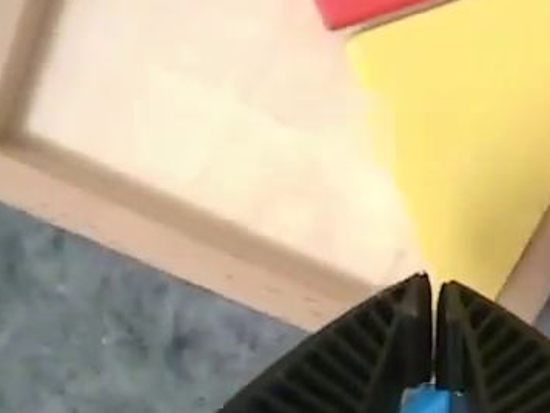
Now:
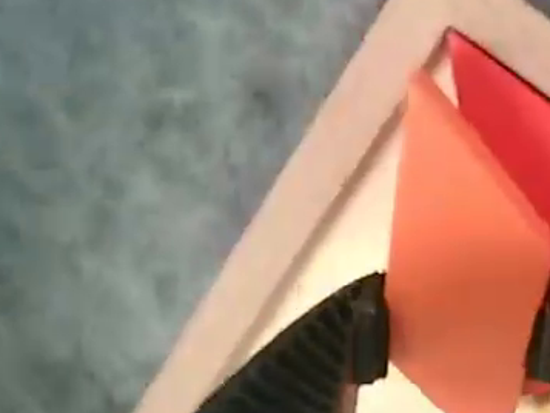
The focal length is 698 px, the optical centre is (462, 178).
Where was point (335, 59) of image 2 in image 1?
out of view
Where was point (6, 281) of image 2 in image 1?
out of view
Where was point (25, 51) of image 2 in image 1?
out of view
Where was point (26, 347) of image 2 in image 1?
out of view
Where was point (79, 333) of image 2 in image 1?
out of view
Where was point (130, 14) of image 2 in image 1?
out of view
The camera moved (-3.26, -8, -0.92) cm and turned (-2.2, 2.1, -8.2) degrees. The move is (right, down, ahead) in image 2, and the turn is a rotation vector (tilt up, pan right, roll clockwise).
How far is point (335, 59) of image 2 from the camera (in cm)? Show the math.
In image 1: out of view, so can't triangulate
Depth by eye ≈ 12.2 cm
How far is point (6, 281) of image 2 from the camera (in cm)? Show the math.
In image 1: out of view, so can't triangulate
Depth by eye ≈ 13.7 cm
